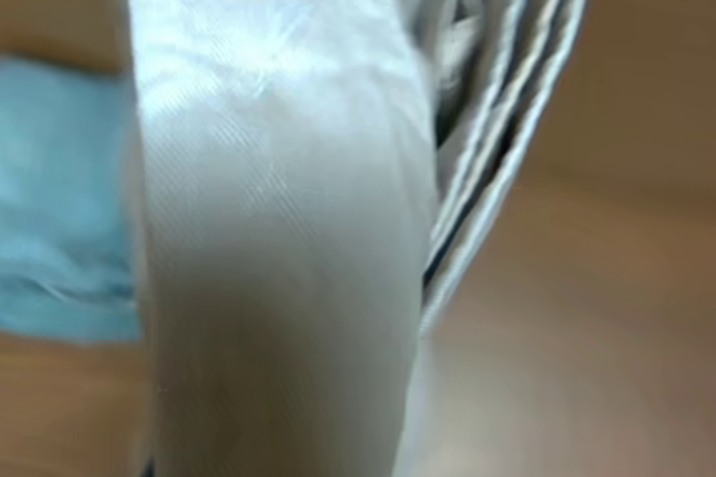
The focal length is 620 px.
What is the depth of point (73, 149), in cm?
53.3
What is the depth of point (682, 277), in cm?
53.1
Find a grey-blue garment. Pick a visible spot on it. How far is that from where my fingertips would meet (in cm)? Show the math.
Where the fingertips would meet: at (264, 446), depth ≈ 9.5 cm
Grey-blue garment: at (27, 275), depth ≈ 47.3 cm
Ahead = object depth - fingertip depth = 47.3 - 9.5 = 37.8 cm
Right of the fingertips ≈ -18.5 cm
Down from the fingertips ≈ 0.3 cm
Total distance = √(ahead² + right² + down²) = √(37.8² + (-18.5)² + 0.3²) = 42.1 cm
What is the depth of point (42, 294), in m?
0.495
